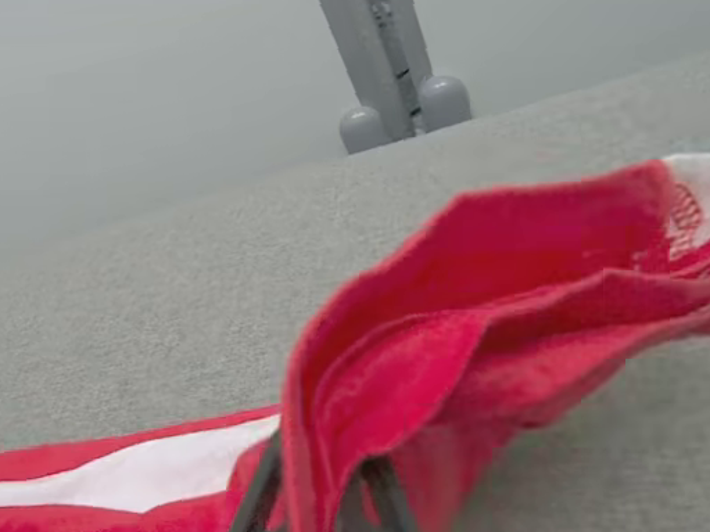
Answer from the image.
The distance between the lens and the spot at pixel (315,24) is 575 millimetres.
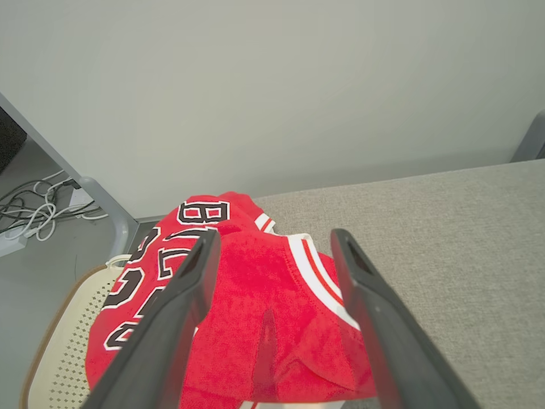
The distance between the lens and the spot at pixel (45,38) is 419 millimetres.
